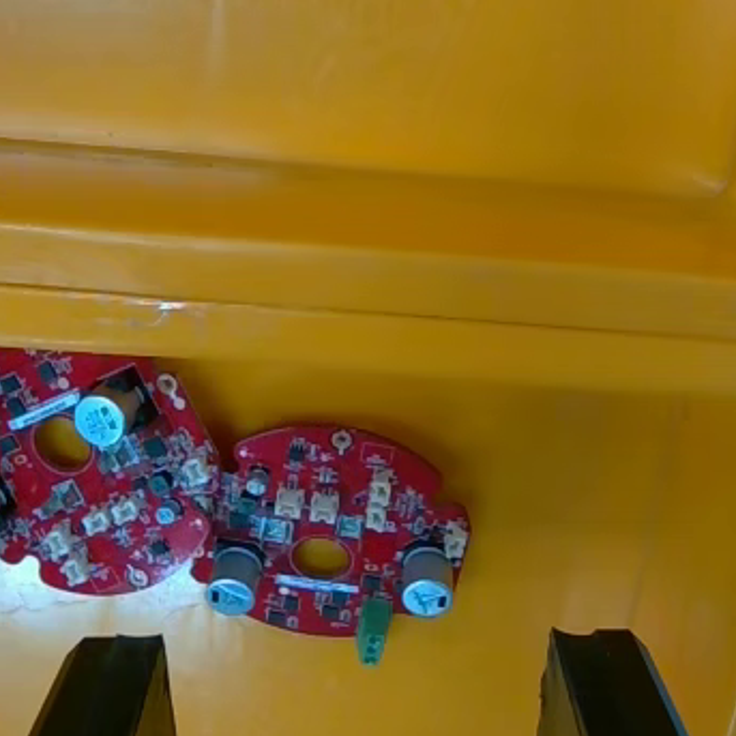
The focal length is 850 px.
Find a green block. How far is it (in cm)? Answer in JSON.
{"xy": [374, 619], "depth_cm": 28.3}
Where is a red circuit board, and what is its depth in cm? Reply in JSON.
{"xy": [282, 490], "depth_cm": 26.7}
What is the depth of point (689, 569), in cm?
26.8
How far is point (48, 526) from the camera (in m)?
0.271
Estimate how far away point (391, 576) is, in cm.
27.9
